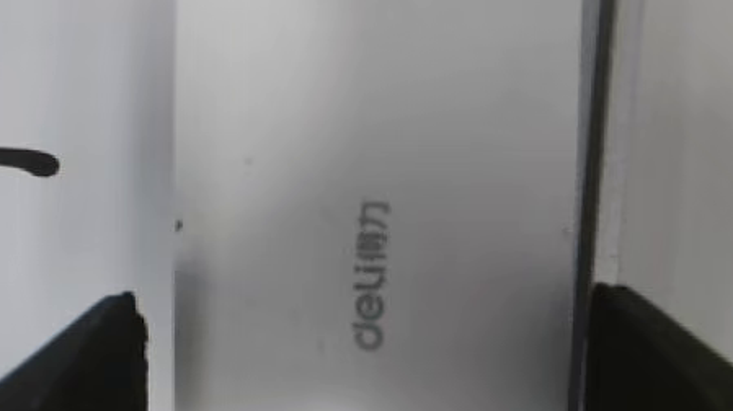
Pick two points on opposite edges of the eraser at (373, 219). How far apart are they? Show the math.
Real span ≈ 6.4 cm
Edges: (181, 218), (576, 222)
Span in pixels = √((576 − 181)² + (222 − 218)²) = 395 px
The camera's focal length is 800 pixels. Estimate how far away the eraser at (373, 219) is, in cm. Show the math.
Distance = focal length × real span / span in pixels = 800 × 6.4 / 395 = 13.0 cm
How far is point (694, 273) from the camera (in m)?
0.164
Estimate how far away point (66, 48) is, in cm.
16.2
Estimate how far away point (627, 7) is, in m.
0.160
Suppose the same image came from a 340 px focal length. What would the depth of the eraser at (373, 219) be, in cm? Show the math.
Distance = focal length × real span / span in pixels = 340 × 6.4 / 395 = 5.5 cm
